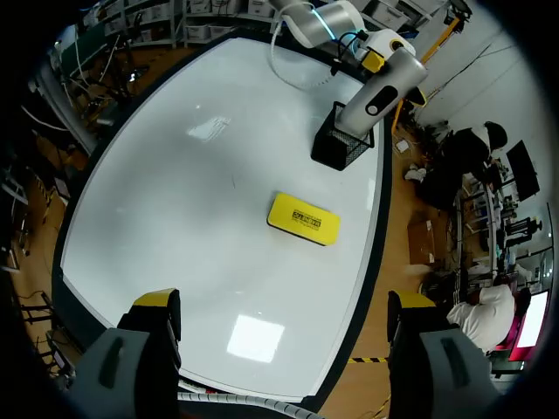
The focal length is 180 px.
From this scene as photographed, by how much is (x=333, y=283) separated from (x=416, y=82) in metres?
0.320

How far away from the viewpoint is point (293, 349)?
240 millimetres

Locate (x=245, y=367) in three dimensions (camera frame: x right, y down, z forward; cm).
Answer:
(-6.1, 24.5, 21.4)

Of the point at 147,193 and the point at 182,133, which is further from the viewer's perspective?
the point at 182,133

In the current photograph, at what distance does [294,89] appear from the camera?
1.262ft

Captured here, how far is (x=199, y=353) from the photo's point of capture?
20.3 cm

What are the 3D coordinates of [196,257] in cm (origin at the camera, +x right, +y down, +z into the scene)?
(-12.8, 6.5, 24.5)

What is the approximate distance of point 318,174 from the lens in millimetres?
329

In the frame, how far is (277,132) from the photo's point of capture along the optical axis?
13.13 inches

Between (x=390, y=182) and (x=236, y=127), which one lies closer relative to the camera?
(x=236, y=127)

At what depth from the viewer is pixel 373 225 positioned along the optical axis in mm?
330

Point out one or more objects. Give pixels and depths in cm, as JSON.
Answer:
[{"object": "probe", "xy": [382, 92], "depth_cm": 16.9}, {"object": "eraser", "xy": [304, 218], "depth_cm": 27.2}]

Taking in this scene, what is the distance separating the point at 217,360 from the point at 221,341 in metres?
0.039

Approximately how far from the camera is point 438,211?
5.103ft

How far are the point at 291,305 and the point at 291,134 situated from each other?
12.07 inches

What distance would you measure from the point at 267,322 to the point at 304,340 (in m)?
0.071

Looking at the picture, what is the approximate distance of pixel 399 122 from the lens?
1.766 meters

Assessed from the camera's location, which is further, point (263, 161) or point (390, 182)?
point (390, 182)
